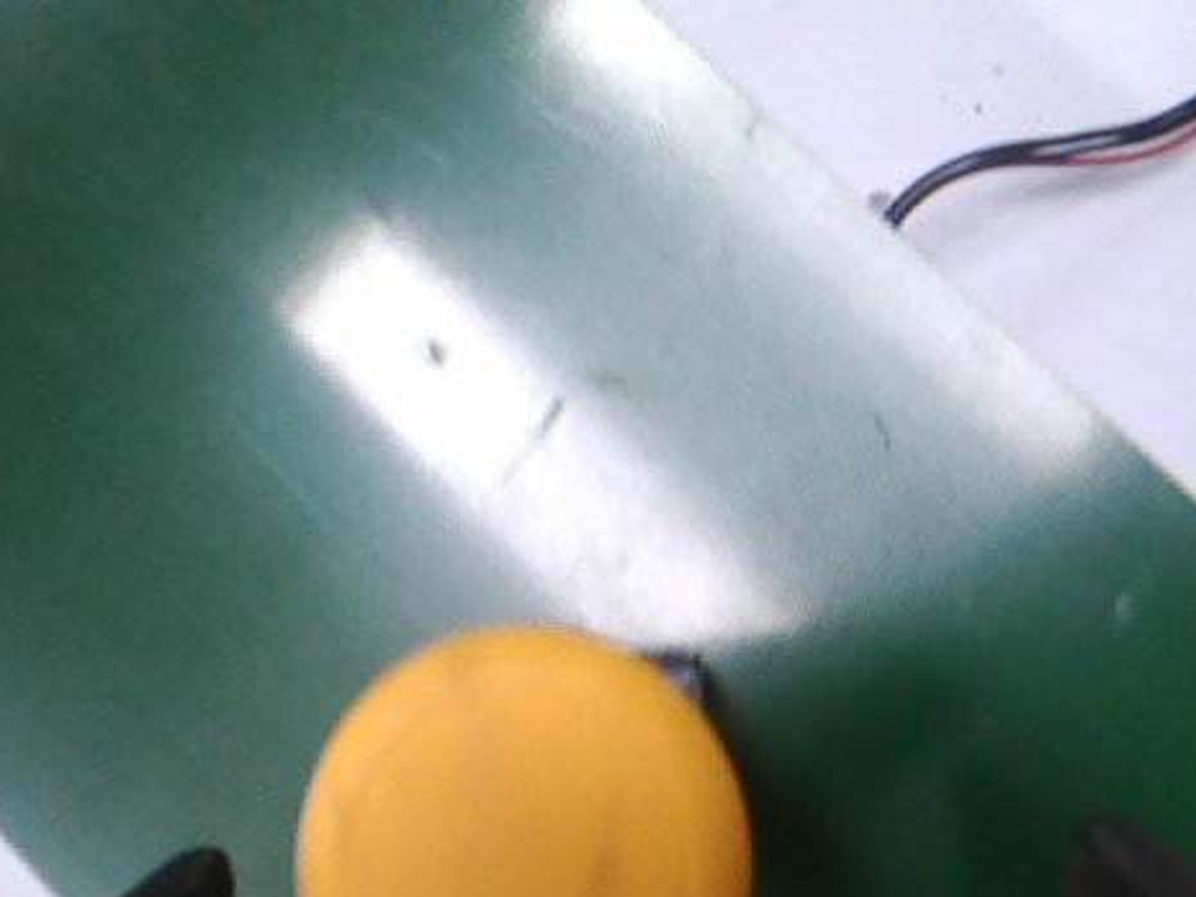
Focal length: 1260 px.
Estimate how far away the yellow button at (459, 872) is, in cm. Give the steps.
Physical span ≈ 3.9 cm
Edges: (297, 872), (749, 872)
Span in the image = 749 − 297 = 452 px
Distance from the camera = focal length × physical span / span in the image = 1260 × 3.9 / 452 = 10.9 cm
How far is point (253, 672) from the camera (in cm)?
18.0
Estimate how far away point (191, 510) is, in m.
0.183
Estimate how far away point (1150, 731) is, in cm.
17.2
